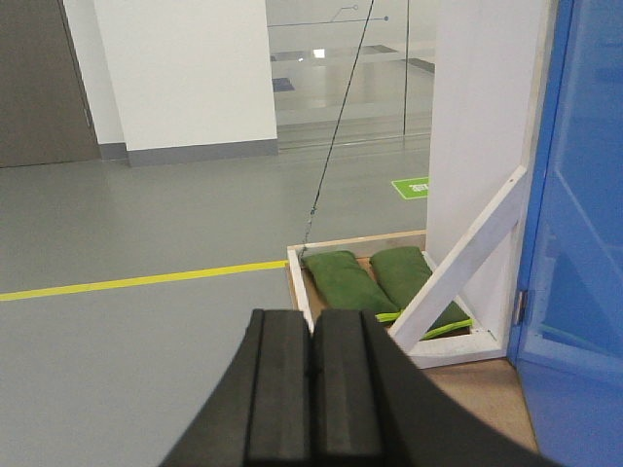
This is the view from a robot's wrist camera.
How far away does the point at (290, 275) sit from the point where this was shot? I need it in m. Tell me briefly.
Looks like 1.85 m.
How far does the camera sit from the silver hinge at (521, 306)? I need it in m. Tell me briefly.
Estimated at 1.23 m.
Estimate the camera's range to the blue door at (584, 215). I need it in m. Tell me briefly.
Maybe 0.94 m.
Tell me by how much the point at (195, 79) is farther from the camera than the point at (476, 367). I need it in m. Tell me briefly.
The gap is 1.71 m.
Which of these two is further from the camera: the point at (292, 289), the point at (104, 101)? Tell me briefly.
The point at (104, 101) is farther.
